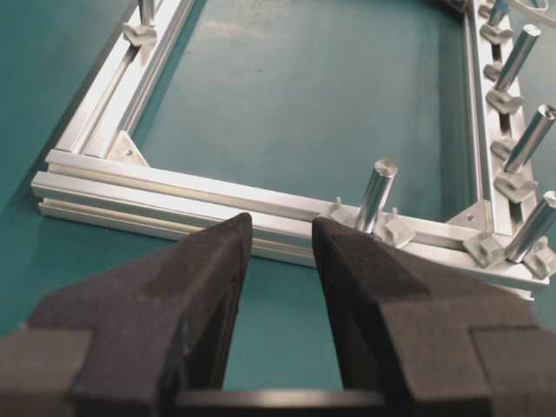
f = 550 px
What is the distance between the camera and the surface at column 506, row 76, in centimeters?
39.7 centimeters
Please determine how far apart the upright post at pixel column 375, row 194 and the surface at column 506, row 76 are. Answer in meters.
0.172 meters
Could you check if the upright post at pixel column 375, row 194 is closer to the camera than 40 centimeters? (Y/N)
Y
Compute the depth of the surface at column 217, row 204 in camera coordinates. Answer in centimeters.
34.1 centimeters
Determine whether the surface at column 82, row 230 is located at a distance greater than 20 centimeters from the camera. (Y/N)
Y
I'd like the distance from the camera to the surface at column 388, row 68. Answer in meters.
0.463 meters
